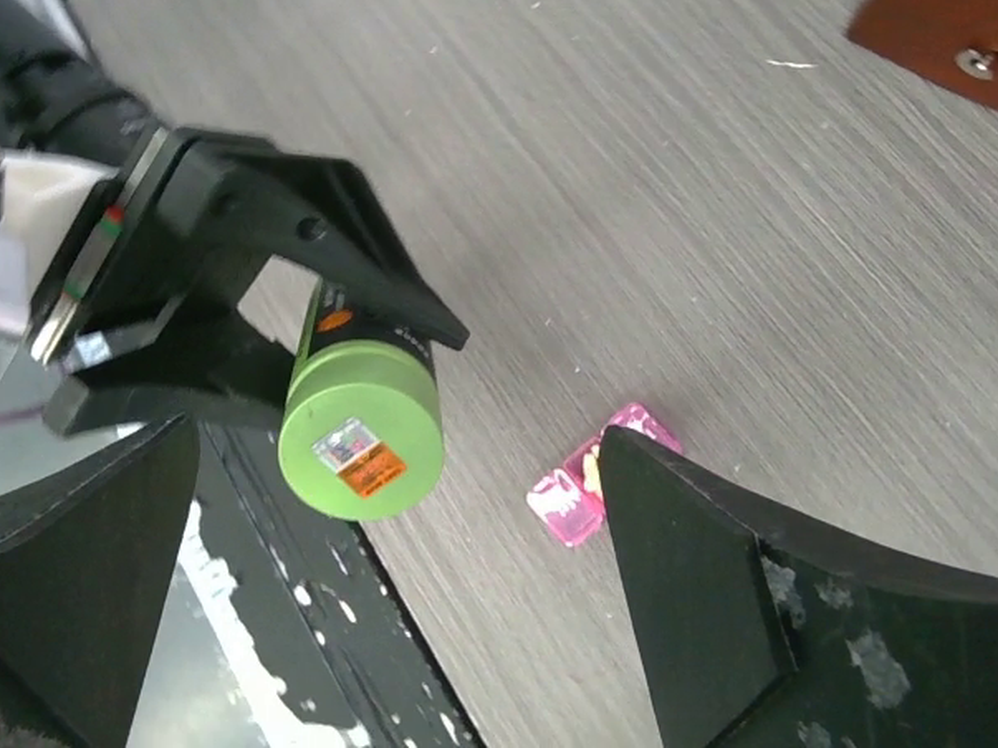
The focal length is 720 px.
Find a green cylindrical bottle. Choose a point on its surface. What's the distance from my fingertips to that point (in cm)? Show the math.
Where the fingertips would meet: at (391, 434), depth ≈ 14.9 cm
Green cylindrical bottle: at (359, 449), depth ≈ 21.1 cm
Forward = object depth - fingertip depth = 21.1 - 14.9 = 6.2 cm
Right of the fingertips ≈ -1.1 cm
Down from the fingertips ≈ 1.1 cm
Total distance = sqrt(forward^2 + right^2 + down^2) = sqrt(6.2^2 + (-1.1)^2 + 1.1^2) = 6.4 cm
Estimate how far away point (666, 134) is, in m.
0.430
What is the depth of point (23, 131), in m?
0.215
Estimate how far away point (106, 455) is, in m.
0.118
